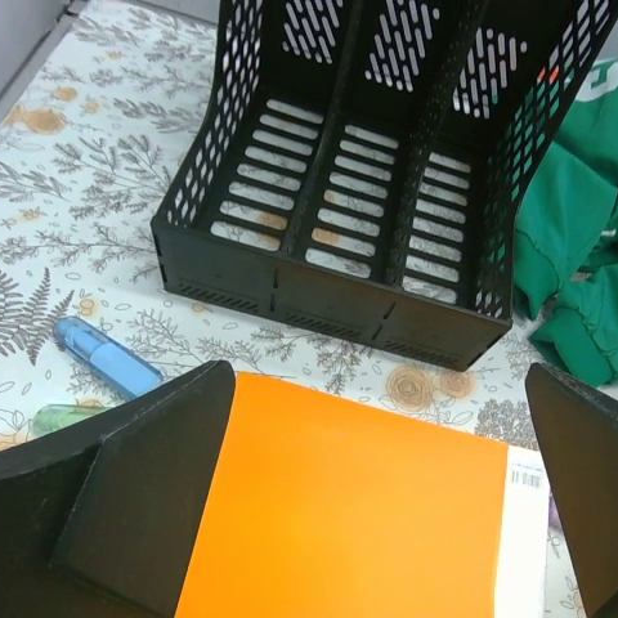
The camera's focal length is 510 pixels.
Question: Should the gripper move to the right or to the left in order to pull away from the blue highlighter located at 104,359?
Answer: right

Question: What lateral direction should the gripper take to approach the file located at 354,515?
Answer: left

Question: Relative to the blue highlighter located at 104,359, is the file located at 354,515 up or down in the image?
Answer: down

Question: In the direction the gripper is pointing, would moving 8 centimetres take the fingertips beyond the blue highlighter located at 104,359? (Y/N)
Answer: N

